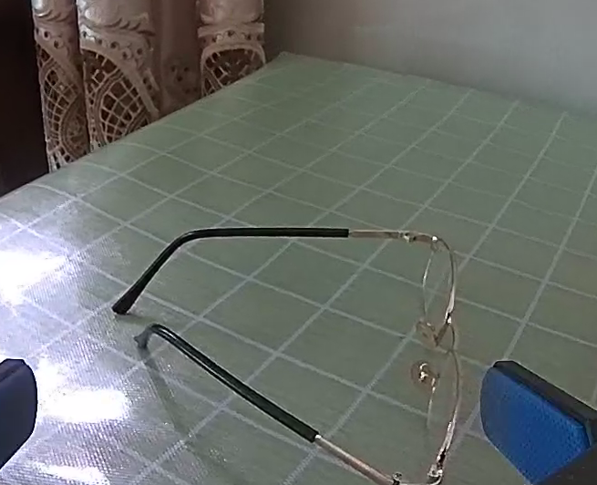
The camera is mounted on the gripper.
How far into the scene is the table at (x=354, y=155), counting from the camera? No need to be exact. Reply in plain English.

From the lens, the table at (x=354, y=155) is about 40 cm away.

